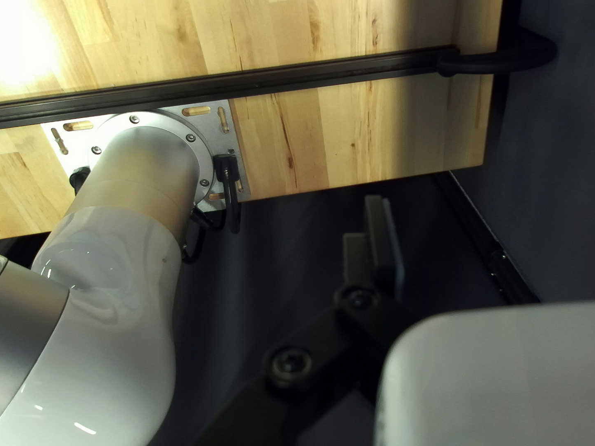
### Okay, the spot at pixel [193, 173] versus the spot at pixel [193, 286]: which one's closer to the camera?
the spot at pixel [193, 173]

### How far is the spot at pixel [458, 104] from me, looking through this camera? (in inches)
18.4 in

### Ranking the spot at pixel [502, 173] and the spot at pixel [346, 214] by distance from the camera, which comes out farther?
the spot at pixel [346, 214]

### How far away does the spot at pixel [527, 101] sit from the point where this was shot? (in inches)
19.8 in

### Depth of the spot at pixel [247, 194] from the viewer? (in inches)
20.6 in

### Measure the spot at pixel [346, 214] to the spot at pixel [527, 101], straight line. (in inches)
13.8 in

